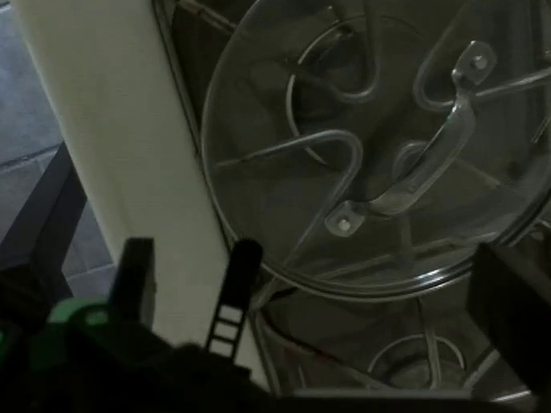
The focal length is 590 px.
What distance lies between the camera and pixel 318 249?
36.7 cm

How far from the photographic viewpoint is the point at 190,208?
1.223ft

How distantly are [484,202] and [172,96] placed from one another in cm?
20.3

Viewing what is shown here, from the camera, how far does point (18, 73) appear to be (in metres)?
1.13

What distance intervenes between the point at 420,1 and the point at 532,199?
0.14 m

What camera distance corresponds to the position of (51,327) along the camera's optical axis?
11.4 cm

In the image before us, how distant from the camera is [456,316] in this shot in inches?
16.50

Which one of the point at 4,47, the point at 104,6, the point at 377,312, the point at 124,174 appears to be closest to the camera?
the point at 104,6

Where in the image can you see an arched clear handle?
[436, 158]

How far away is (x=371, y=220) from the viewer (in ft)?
1.18

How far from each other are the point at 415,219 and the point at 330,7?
0.15 metres

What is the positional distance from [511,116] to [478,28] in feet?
0.25

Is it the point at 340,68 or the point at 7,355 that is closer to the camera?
the point at 7,355

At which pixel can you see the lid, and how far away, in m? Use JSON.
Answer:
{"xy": [262, 113], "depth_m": 0.337}

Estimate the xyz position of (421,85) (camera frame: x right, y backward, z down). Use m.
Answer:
(0.078, -0.332, -0.066)

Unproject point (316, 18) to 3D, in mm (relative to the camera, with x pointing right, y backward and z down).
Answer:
(21, -315, -99)

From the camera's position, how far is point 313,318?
415 mm

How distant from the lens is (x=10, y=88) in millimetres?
1137

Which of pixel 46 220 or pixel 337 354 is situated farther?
pixel 46 220
